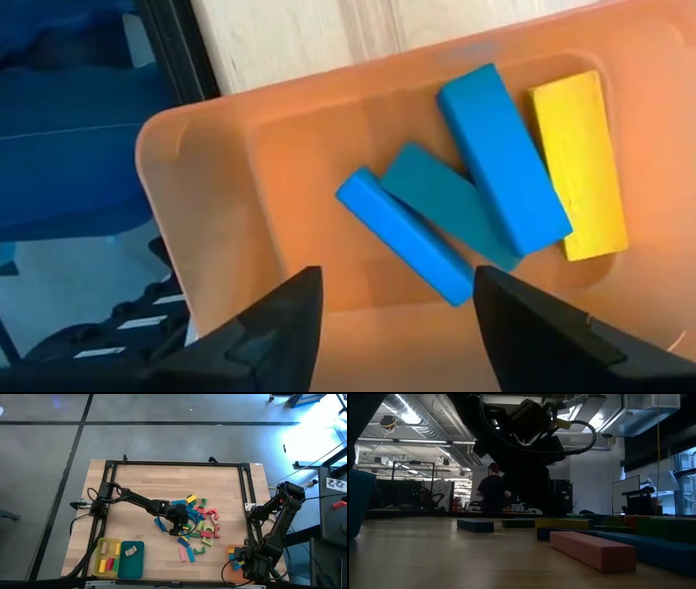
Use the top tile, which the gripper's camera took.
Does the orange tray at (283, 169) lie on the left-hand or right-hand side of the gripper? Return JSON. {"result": "left"}
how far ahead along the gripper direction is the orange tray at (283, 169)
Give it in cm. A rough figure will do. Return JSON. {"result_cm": 11}
